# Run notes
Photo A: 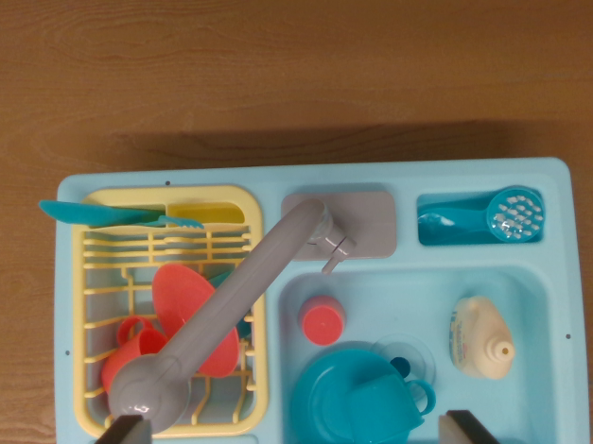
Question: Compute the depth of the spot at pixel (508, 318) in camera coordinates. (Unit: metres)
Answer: Somewhere near 0.48 m.

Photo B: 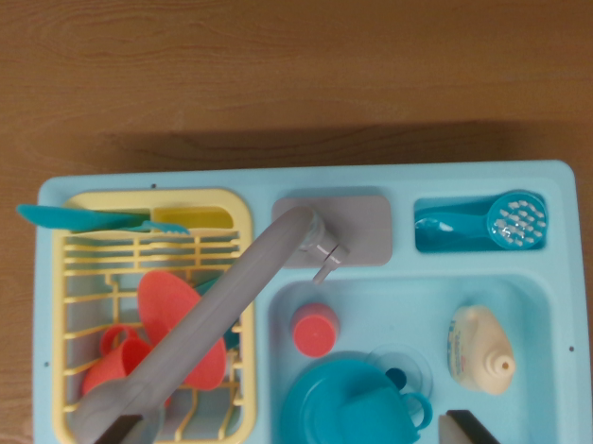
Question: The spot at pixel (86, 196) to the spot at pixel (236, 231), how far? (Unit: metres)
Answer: Roughly 0.11 m in a straight line.

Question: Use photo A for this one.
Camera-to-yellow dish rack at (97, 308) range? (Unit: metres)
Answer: About 0.45 m from the camera.

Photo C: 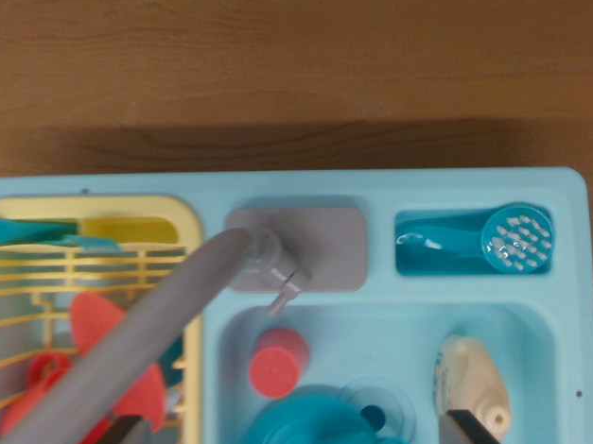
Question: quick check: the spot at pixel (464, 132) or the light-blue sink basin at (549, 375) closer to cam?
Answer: The light-blue sink basin at (549, 375) is closer.

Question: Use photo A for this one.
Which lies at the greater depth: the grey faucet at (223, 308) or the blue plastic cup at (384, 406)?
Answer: The blue plastic cup lies farther out.

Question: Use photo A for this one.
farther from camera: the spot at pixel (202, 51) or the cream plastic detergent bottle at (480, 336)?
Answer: That's the spot at pixel (202, 51).

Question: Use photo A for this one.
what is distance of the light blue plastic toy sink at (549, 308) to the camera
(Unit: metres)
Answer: Close to 0.43 m.

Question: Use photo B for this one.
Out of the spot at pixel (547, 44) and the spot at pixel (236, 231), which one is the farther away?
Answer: The spot at pixel (547, 44) is deeper.

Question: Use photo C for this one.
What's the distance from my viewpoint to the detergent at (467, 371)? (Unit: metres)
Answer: It's roughly 0.33 m from the lens.

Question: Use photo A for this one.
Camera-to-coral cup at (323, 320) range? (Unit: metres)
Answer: Close to 0.43 m.

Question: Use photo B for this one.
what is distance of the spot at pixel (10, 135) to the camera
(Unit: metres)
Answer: Approximately 0.53 m.

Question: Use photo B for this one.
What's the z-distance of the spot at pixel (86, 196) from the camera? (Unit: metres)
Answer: Close to 0.41 m.

